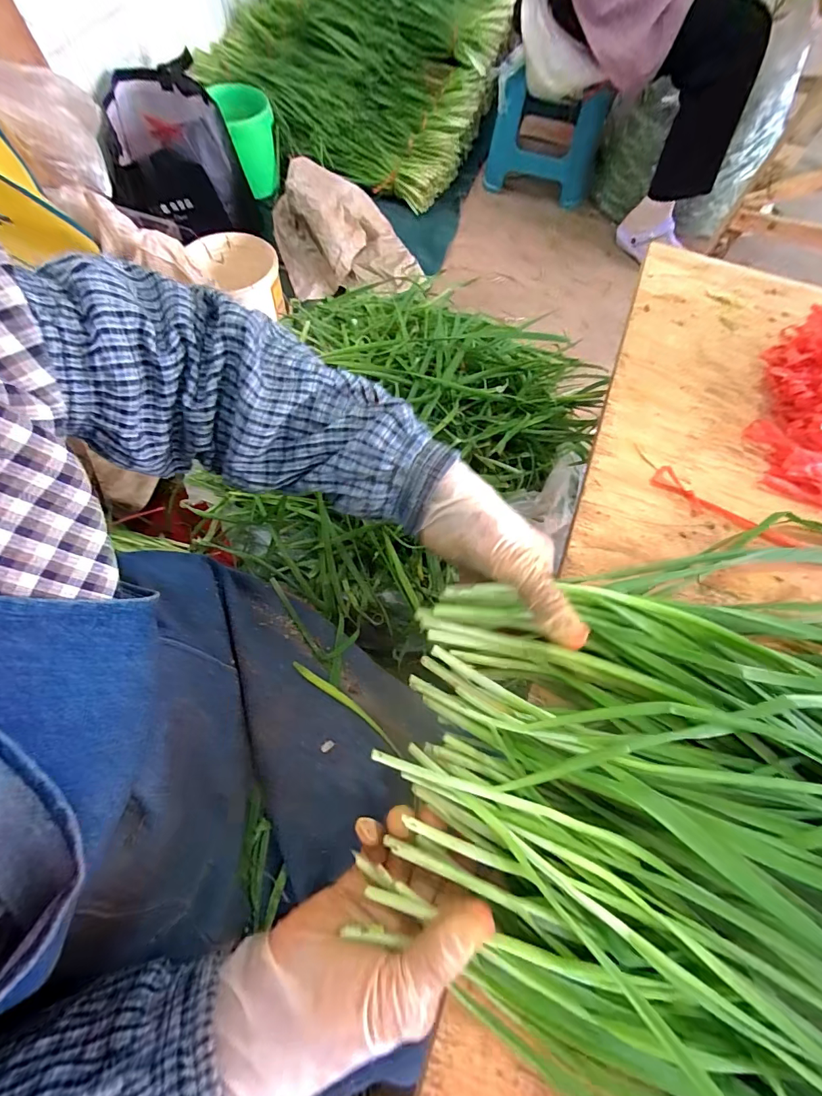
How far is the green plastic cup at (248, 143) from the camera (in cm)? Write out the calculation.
Edges: (220, 83), (271, 198)
Physical span ≈ 32.1 cm
Span in pixels = sqrt((271 - 220)^2 + (198 - 83)^2) = 126 px
Focal length ≈ 420 px
Depth = focal length * physical span / span in pixels = 420 * 32.1 / 126 = 107.0 cm
